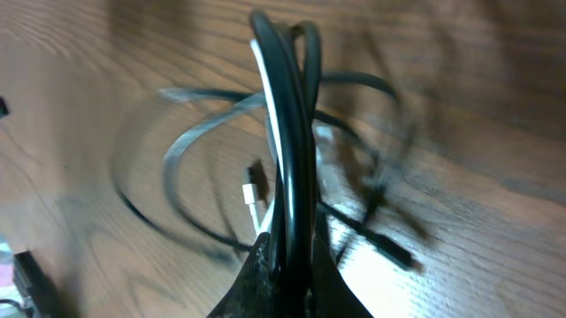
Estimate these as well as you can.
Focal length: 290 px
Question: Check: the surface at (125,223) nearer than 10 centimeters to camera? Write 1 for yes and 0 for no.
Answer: 0

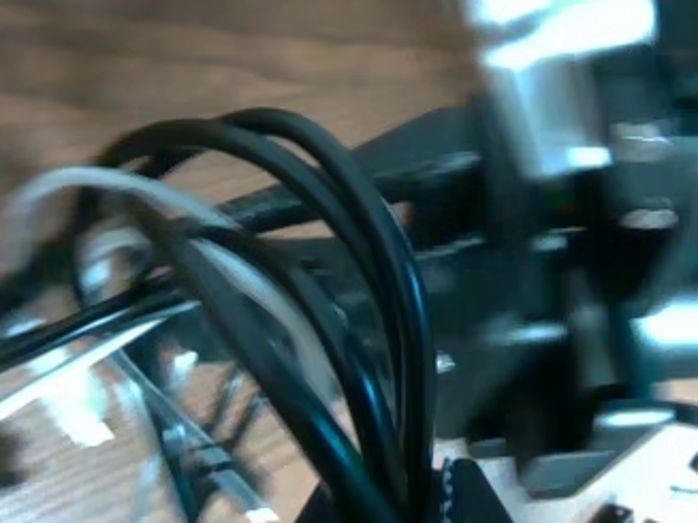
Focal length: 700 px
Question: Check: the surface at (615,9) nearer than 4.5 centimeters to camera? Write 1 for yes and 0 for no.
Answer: 0

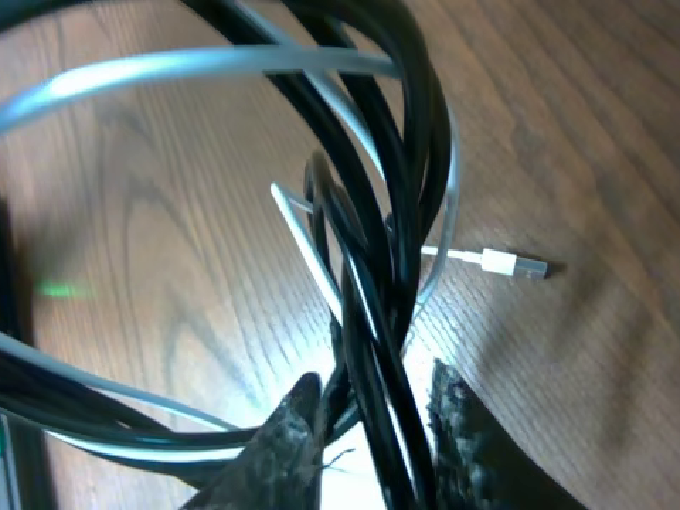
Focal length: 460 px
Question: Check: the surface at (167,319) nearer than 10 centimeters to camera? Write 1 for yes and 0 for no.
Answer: 0

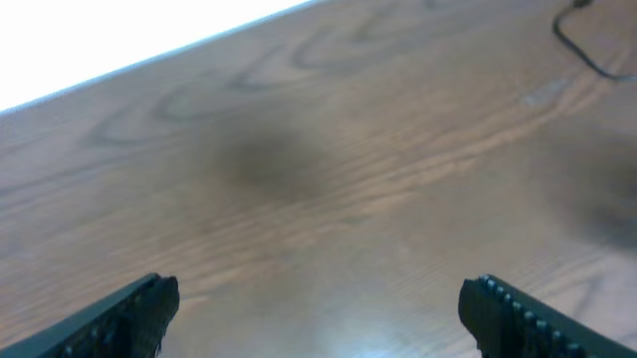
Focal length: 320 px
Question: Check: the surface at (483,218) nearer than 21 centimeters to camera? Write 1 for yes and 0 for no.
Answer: 0

